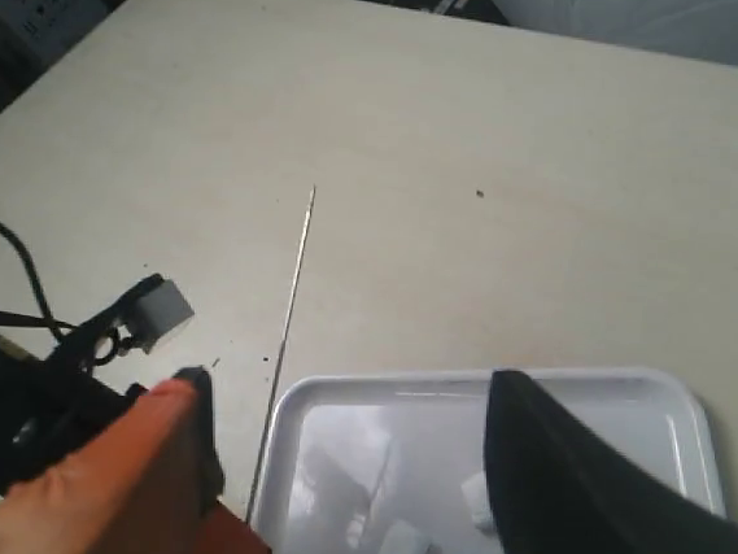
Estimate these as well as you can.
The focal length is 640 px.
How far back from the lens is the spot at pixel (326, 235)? Its depth is about 530 millimeters.
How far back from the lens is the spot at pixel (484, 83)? Its depth is about 568 millimeters.
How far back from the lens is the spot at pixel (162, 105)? Its depth is about 717 millimeters.
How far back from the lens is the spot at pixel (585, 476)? Its depth is about 83 millimeters.
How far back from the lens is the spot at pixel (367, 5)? Its depth is about 700 millimeters.
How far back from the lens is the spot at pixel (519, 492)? Its depth is about 102 millimeters.
